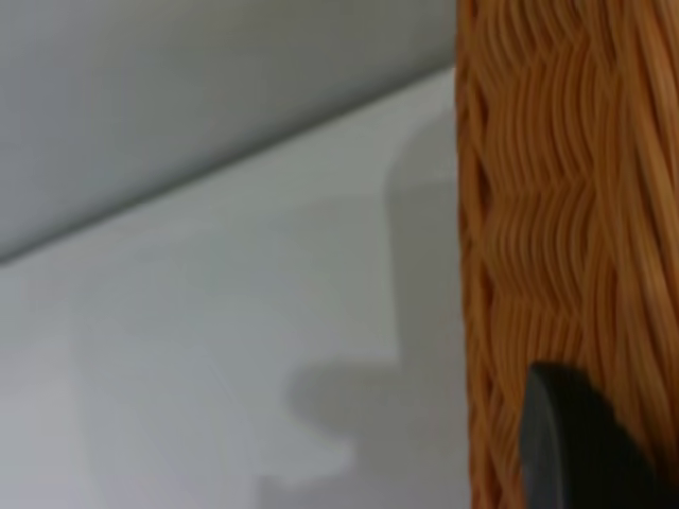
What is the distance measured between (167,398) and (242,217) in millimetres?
111

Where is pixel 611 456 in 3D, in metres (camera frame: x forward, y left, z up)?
(0.093, -0.038, -0.028)

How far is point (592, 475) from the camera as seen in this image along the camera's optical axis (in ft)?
0.29

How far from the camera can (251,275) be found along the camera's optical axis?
0.37 metres

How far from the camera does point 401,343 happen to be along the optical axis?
0.35 metres

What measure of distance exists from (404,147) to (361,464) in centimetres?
18.3

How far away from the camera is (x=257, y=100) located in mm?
386

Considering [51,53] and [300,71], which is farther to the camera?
[300,71]

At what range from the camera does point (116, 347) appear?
1.215 feet

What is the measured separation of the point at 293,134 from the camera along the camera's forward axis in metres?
0.41

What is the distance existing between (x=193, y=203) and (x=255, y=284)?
0.222 ft

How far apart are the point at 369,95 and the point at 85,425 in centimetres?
25.4

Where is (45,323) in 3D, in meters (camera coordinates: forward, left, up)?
(0.380, 0.175, -0.036)

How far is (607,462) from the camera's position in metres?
0.09

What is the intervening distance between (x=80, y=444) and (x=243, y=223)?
151mm

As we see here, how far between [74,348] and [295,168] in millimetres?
164

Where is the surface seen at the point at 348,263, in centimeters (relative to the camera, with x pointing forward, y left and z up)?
(37.0, -0.1, -0.1)

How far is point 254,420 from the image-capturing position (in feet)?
1.14

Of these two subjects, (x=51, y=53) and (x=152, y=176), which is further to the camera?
(x=152, y=176)

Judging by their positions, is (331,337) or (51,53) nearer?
(51,53)

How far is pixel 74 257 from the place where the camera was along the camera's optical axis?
39.3 cm
